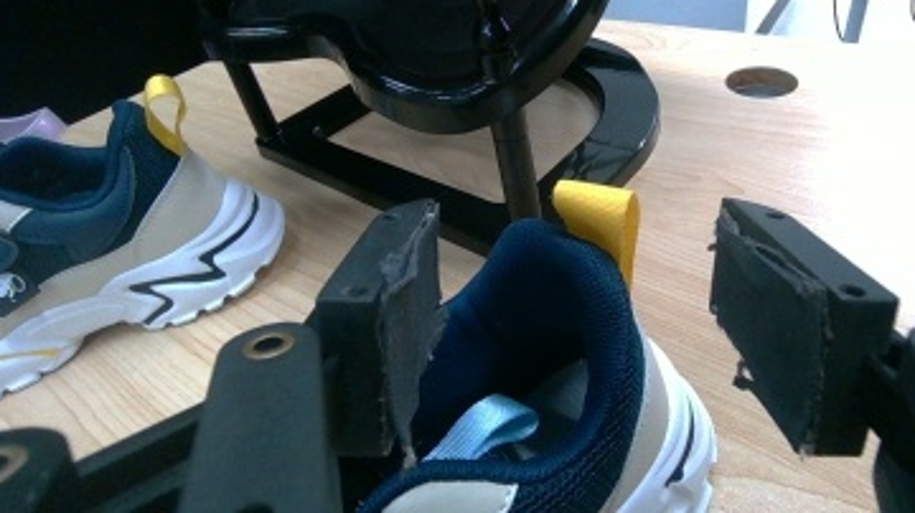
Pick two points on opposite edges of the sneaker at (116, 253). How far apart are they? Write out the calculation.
Real size ≈ 10.0 cm
Edges: (74, 149), (145, 326)
Size in the image = √((145 - 74)² + (326 - 149)²) = 191 px
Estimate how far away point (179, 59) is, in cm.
61.6
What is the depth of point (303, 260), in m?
0.316
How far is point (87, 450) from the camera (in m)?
0.235
